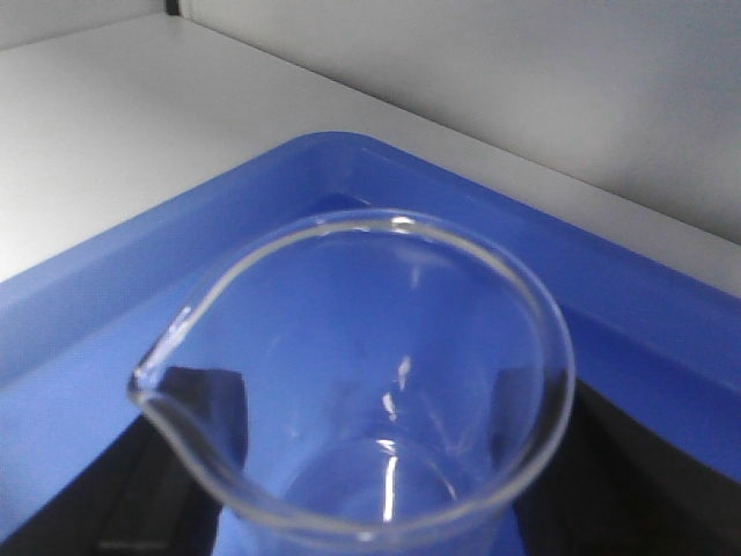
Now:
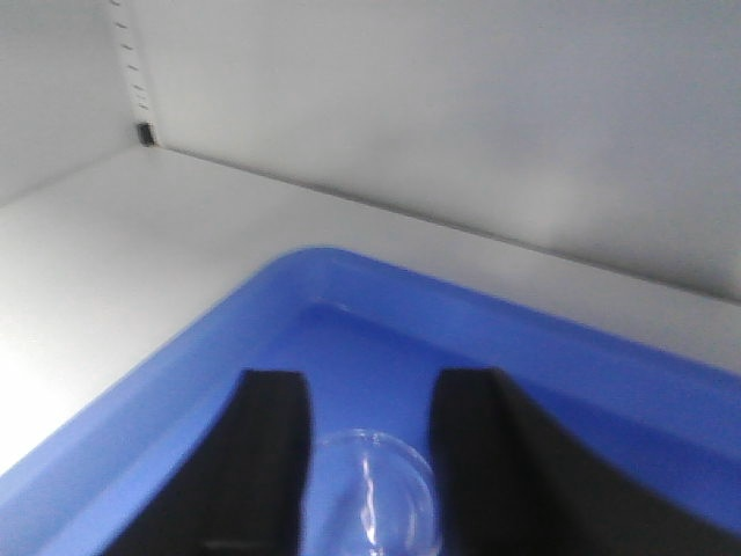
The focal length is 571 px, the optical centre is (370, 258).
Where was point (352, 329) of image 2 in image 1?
hidden
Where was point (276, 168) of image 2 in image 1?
[305, 57]
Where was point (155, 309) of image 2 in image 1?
[157, 171]
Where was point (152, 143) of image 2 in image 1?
[177, 13]
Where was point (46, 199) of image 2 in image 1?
[54, 49]
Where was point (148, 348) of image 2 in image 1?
[144, 206]
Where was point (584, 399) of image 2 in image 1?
[615, 327]
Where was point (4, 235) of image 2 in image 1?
[3, 76]
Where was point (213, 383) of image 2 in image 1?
[211, 250]
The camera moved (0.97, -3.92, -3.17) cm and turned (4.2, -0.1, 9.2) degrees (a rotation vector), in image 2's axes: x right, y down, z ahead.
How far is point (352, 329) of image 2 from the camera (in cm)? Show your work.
In image 1: hidden, so can't triangulate
Depth ≈ 34.3 cm
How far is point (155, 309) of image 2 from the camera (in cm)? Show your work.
In image 1: (157, 171)
Lens distortion: small
Without the rotation = (157, 171) rotated by (-4.2, 0.1, -9.2) degrees = (152, 248)
Shift in y = 248 − 309 = -61 px
Pixels from centre = 248 − 258 = -10 px
Depth = (focal length × move down − pixels from centre × move ahead) ÷ shift = (571 × (-3.92) − (-10) × (-3.17)) ÷ (-61) = (-2238.32 − 31.7) ÷ (-61) = -2270.02 ÷ (-61) = 37.2 cm
